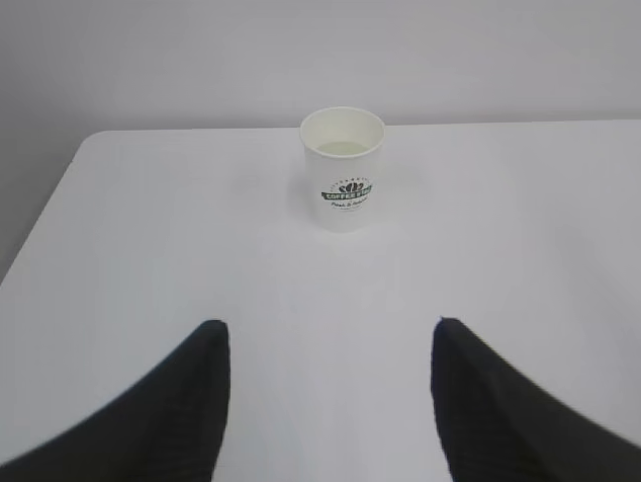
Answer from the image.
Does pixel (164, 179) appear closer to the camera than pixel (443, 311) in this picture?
Nope
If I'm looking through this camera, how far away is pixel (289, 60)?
About 63.0 centimeters.
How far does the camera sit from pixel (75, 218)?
About 56.7 centimeters.
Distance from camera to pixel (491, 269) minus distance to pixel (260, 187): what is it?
Close to -9.9 centimeters.
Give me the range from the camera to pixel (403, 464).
Pixel (403, 464) sits about 37.2 centimeters away.
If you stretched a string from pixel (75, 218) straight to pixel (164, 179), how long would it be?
Somewhere around 10.8 centimeters.
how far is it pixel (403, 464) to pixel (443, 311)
I'd say 14.5 centimeters.
